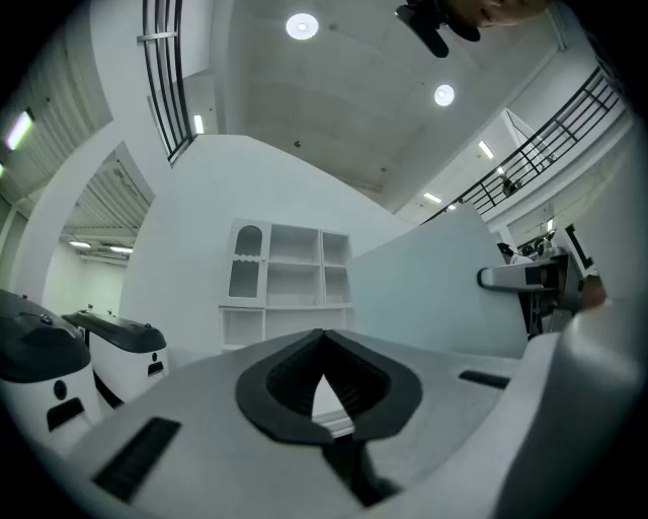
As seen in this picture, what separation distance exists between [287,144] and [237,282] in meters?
4.110

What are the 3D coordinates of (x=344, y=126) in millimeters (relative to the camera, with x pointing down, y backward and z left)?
(-3333, -3142, -526)

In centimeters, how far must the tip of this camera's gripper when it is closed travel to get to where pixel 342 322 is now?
130.2

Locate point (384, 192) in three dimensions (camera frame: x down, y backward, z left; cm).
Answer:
(-238.6, -506.7, -217.8)

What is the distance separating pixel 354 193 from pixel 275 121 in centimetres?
299.0

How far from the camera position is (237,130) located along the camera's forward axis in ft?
8.520

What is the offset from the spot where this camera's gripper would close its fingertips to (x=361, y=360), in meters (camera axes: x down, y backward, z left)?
(0.000, 0.040, -0.012)

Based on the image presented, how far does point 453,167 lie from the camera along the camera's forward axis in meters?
3.411

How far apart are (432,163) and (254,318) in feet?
17.820

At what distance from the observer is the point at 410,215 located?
16.947 ft

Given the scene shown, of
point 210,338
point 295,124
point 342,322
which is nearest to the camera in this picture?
point 210,338

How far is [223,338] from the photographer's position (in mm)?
795

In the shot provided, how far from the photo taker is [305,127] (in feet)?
10.202

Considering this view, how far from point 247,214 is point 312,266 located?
0.822 m

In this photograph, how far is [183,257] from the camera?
3.316 feet

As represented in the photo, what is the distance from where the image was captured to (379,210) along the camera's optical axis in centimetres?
206.3

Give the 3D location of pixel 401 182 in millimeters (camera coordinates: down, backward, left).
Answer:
(-2433, -4354, -2508)

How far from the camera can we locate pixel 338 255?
1.524m

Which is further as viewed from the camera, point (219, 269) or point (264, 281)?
point (219, 269)

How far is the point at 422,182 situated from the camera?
3861mm

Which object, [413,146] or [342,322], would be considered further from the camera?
[413,146]

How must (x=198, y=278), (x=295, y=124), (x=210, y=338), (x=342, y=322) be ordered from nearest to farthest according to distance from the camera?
1. (x=210, y=338)
2. (x=198, y=278)
3. (x=342, y=322)
4. (x=295, y=124)

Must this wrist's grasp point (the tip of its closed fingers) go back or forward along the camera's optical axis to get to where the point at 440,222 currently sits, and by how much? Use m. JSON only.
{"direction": "forward", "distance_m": 0.064}

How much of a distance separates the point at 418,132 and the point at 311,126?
297.0 centimetres

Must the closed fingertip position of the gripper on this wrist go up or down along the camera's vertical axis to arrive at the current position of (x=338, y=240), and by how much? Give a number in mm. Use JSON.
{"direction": "up", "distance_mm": 216}

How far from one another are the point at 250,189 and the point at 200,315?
1.305 metres

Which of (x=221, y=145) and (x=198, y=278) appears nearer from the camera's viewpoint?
(x=198, y=278)
